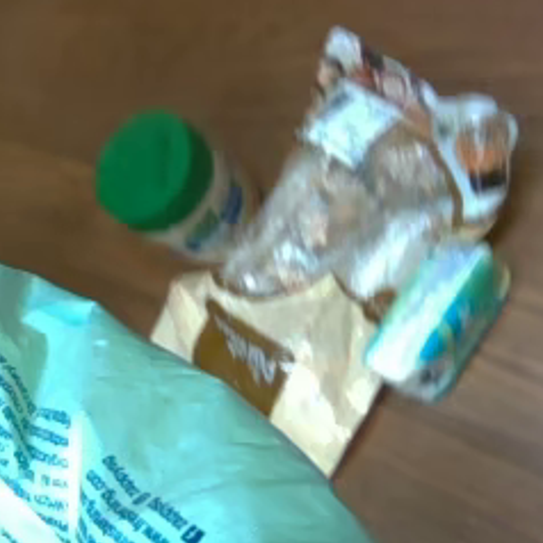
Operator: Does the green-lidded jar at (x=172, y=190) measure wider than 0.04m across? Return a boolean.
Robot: True
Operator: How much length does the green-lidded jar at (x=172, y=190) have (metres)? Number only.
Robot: 0.089
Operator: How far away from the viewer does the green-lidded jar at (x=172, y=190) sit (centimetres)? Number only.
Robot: 39.0
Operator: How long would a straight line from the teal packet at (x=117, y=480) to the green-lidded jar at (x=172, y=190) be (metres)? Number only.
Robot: 0.325
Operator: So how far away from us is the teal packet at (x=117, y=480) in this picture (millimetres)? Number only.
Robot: 79
